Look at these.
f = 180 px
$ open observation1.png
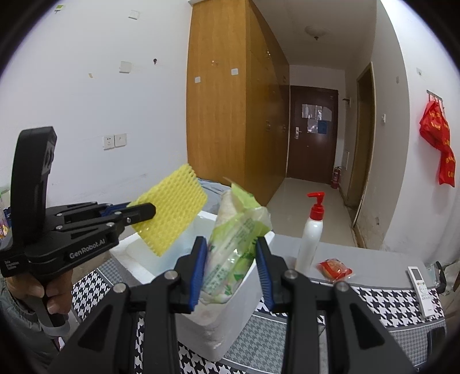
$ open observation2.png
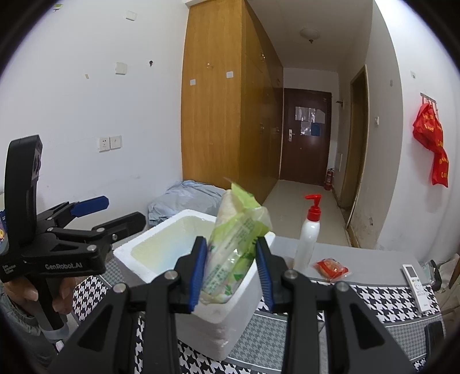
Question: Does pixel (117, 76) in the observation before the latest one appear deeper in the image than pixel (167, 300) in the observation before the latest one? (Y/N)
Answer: Y

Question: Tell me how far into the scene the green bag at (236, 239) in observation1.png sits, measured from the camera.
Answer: 10.6 centimeters

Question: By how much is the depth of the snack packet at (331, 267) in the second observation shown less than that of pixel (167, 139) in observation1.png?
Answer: 100.8 centimeters

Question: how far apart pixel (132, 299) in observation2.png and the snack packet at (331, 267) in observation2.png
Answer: 43.1 centimeters

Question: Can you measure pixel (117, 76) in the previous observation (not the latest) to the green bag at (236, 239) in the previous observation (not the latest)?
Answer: 129.4 centimeters

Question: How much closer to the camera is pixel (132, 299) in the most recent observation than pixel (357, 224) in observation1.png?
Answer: 162.8 centimeters

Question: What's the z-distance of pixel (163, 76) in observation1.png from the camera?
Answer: 112.6 centimeters

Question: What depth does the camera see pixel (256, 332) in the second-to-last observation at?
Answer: 23.4 centimeters

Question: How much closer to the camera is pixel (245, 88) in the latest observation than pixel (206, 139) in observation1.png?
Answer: 22.7 centimeters

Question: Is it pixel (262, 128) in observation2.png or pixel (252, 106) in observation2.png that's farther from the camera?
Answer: Pixel (262, 128) in observation2.png

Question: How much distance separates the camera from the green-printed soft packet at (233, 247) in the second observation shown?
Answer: 10.4 centimeters

